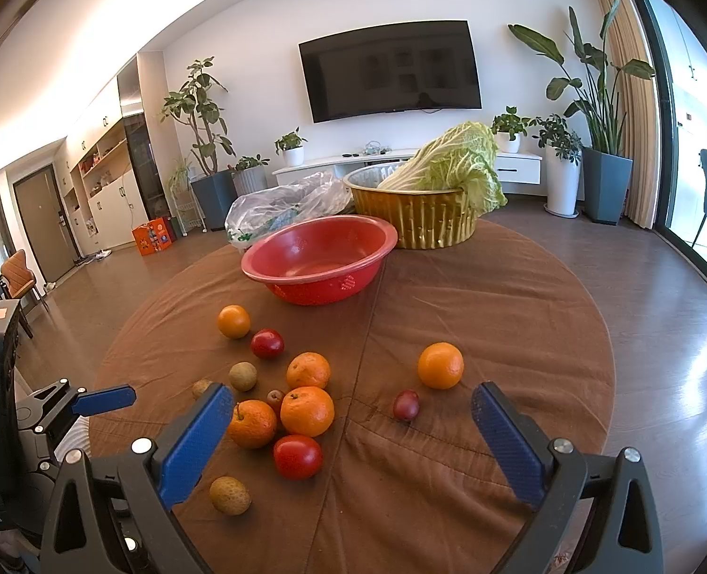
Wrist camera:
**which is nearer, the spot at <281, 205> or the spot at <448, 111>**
The spot at <281, 205>

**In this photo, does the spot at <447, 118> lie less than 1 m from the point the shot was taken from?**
No

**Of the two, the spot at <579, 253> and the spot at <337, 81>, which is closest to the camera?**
The spot at <579, 253>

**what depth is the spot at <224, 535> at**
Approximately 0.12 m

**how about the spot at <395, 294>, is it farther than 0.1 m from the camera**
Yes

